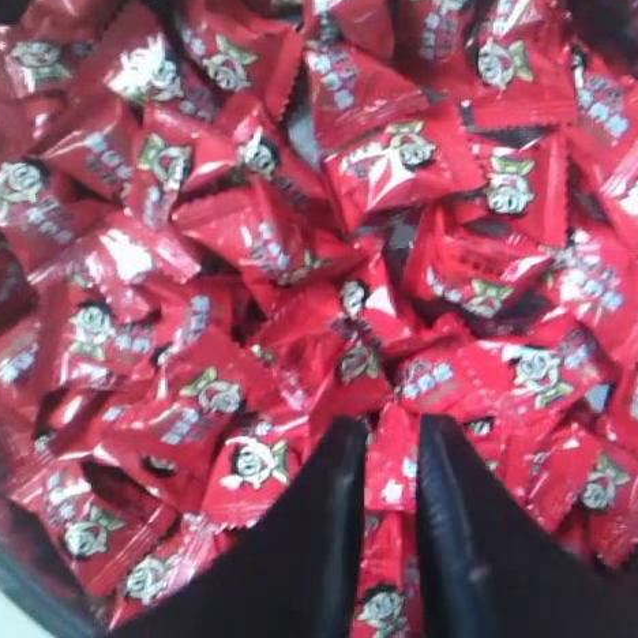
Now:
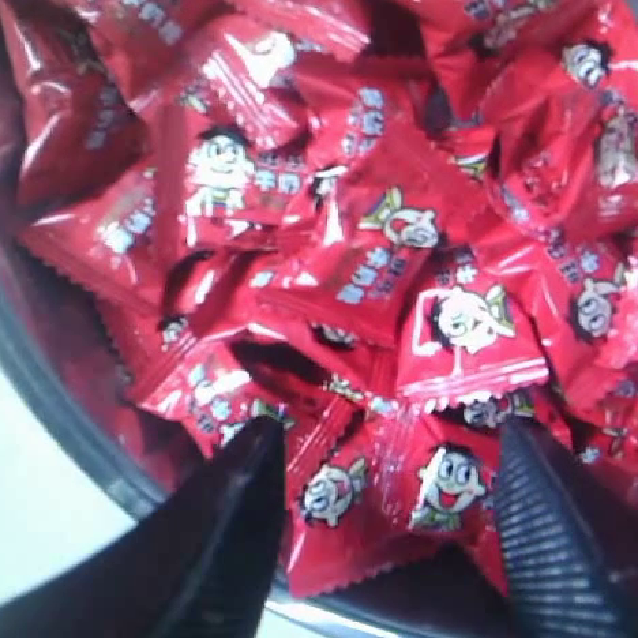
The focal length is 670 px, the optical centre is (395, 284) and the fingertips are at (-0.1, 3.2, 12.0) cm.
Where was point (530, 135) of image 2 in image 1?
[297, 352]
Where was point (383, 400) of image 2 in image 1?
[192, 515]
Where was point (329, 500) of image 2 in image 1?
[145, 584]
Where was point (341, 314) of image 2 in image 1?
[164, 450]
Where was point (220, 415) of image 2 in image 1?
[66, 514]
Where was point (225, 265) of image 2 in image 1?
[88, 397]
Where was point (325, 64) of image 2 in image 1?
[166, 281]
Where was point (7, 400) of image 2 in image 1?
out of view
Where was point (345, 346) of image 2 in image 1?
[168, 472]
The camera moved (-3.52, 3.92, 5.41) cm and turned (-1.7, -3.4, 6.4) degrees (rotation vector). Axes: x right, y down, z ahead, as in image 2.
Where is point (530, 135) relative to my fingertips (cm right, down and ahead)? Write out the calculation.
Match in image 1: (297, 352)
Lens distortion: small
With the camera's turn undone = (297, 352) rotated by (1.7, 3.4, -6.4) degrees = (344, 340)
Disparity in y = 340 - 135 = 205 px
Pixels from centre = 340 - 284 = 56 px
Depth = (focal length * move down - pixels from centre * move ahead) / disparity = (670 * 3.92 - 56 * 5.41) / 205 = (2626.4 - 302.96) / 205 = 2323.44 / 205 = 11.3 cm
Right of the camera = (x - centre x) * depth / focal length = (530 - 395) * 11.3 / 670 = 2.3 cm
Down from the camera = (y - centre y) * depth / focal length = (135 - 284) * 11.3 / 670 = -2.5 cm
Offset = (right, down, depth) - fingertips = (2.3, -2.5, 11.3) - (-0.1, 3.2, 12.0) = (2.4, -5.7, -0.7) cm
Between the fingers? no
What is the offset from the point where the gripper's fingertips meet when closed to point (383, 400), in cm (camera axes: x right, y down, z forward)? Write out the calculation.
Match in image 1: (192, 515)
Lens distortion: small
With the camera's turn undone = (192, 515) rotated by (1.7, 3.4, -6.4) degrees = (261, 508)
Disparity in x = 261 - 383 = -122 px
Pixels from centre = 261 - 395 = -134 px
Depth = (focal length * move right - pixels from centre * move ahead) / disparity = (670 * (-3.52) - (-134) * 5.41) / (-122) = (-2358.4 - (-724.94)) / (-122) = -1633.46 / (-122) = 13.4 cm
Right of the camera = (x - centre x) * depth / focal length = (383 - 395) * 13.4 / 670 = -0.2 cm
Down from the camera = (y - centre y) * depth / focal length = (400 - 284) * 13.4 / 670 = 2.3 cm
Offset = (right, down, depth) - fingertips = (-0.2, 2.3, 13.4) - (-0.1, 3.2, 12.0) = (-0.1, -0.9, 1.4) cm
Between the fingers? no
